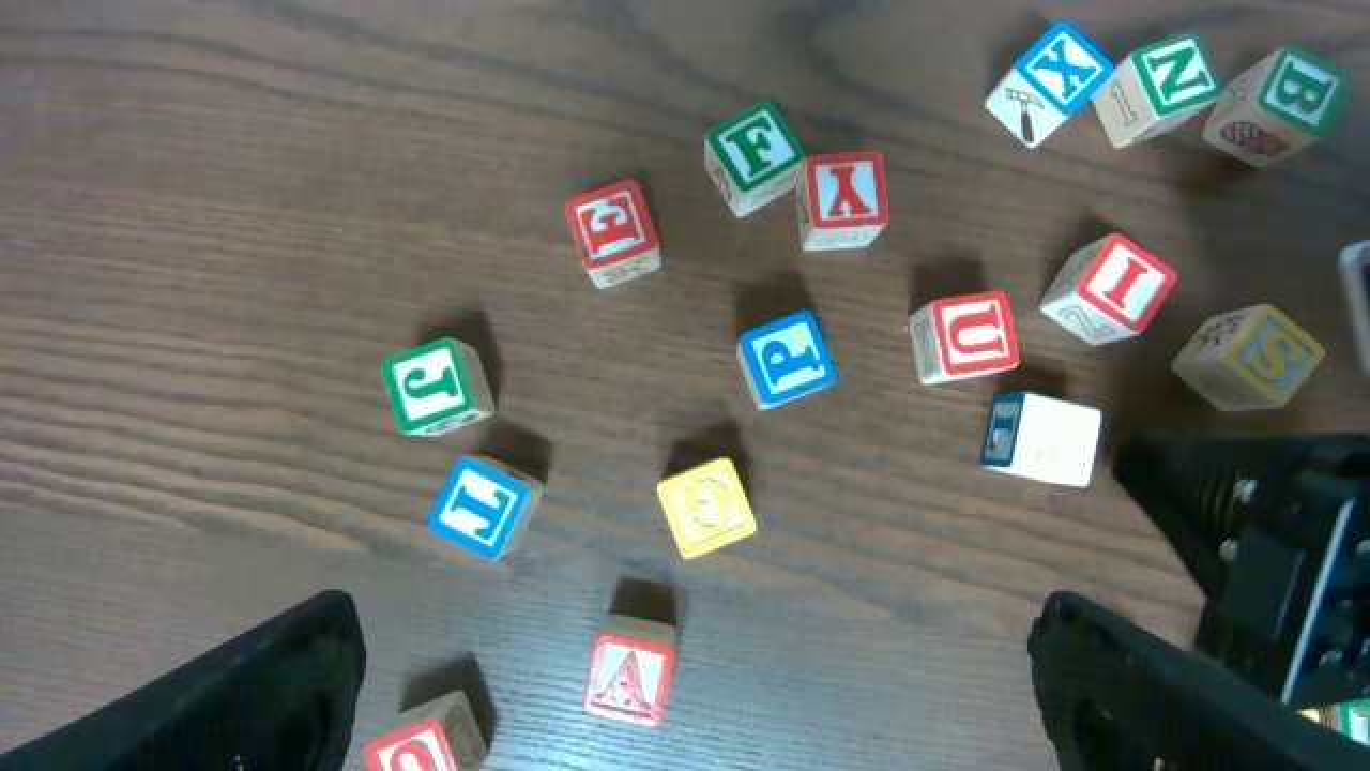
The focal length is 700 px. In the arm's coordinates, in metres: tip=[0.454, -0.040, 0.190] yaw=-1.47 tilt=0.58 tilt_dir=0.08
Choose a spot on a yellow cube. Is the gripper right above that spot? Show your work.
Yellow cube: at (701, 493)
Spot straight below the gripper: (680, 529)
Offset right in the picture ≈ 0.007 m
Offset up in the picture ≈ 0.013 m
Picture right, in the arm's axes = (cos(yaw), sin(yaw)) = (cos(-1.47), sin(-1.47)) = (0.101, -0.995)
Picture up, in the arm's axes = (-sin(yaw), cos(yaw)) = (0.995, 0.101)
Move = offset right × picture right + offset up × picture up = 0.007 × (0.101, -0.995) + 0.013 × (0.995, 0.101) = (0.014, -0.006) m
New position = tip + move = (0.454, -0.040) + (0.014, -0.006) = (0.468, -0.046) m
Distance to move = √(0.014² + (-0.006)²) = 0.015 m
Lined up (within 0.02 m)? 0.015 < 0.02, so yes
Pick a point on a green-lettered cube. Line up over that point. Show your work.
Green-lettered cube: at (435, 373)
Spot straight below the gripper: (680, 529)
Offset right in the picture ≈ -0.095 m
Offset up in the picture ≈ 0.058 m
Picture right, in the arm's axes = (cos(yaw), sin(yaw)) = (cos(-1.47), sin(-1.47)) = (0.101, -0.995)
Picture up, in the arm's axes = (-sin(yaw), cos(yaw)) = (0.995, 0.101)
Move = offset right × picture right + offset up × picture up = -0.095 × (0.101, -0.995) + 0.058 × (0.995, 0.101) = (0.048, 0.100) m
New position = tip + move = (0.454, -0.040) + (0.048, 0.100) = (0.502, 0.060) m
Distance to move = √(0.048² + 0.100²) = 0.111 m
Lined up before the move (within 0.02 m)? 0.111 ≥ 0.02, so no
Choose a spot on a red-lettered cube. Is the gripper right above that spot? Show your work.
Red-lettered cube: at (606, 213)
Spot straight below the gripper: (680, 529)
Offset right in the picture ≈ -0.030 m
Offset up in the picture ≈ 0.122 m
Picture right, in the arm's axes = (cos(yaw), sin(yaw)) = (cos(-1.47), sin(-1.47)) = (0.101, -0.995)
Picture up, in the arm's axes = (-sin(yaw), cos(yaw)) = (0.995, 0.101)
Move = offset right × picture right + offset up × picture up = -0.030 × (0.101, -0.995) + 0.122 × (0.995, 0.101) = (0.118, 0.042) m
New position = tip + move = (0.454, -0.040) + (0.118, 0.042) = (0.572, 0.002) m
Distance to move = √(0.118² + 0.042²) = 0.125 m
Lined up (within 0.02 m)? 0.125 ≥ 0.02, so no
